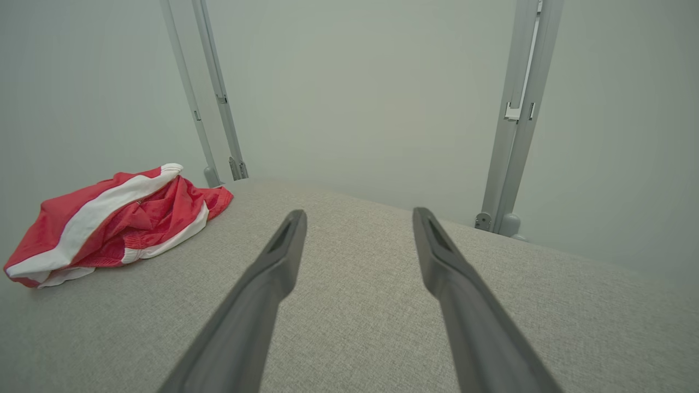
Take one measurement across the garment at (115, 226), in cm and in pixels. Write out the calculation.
Actual size ≈ 12.1 cm
Endpoints: (102, 180), (127, 264)
Size in pixels = √((127 − 102)² + (264 − 180)²) = 88 px
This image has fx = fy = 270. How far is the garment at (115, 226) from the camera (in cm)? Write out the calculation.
Depth = focal length × actual size ÷ size in pixels = 270 × 12.1 ÷ 88 = 37.1 cm
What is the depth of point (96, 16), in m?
0.69
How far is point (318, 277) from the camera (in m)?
0.31
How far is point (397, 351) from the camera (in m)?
0.23
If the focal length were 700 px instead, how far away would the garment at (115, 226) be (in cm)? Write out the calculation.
Depth = focal length × actual size ÷ size in pixels = 700 × 12.1 ÷ 88 = 96.2 cm
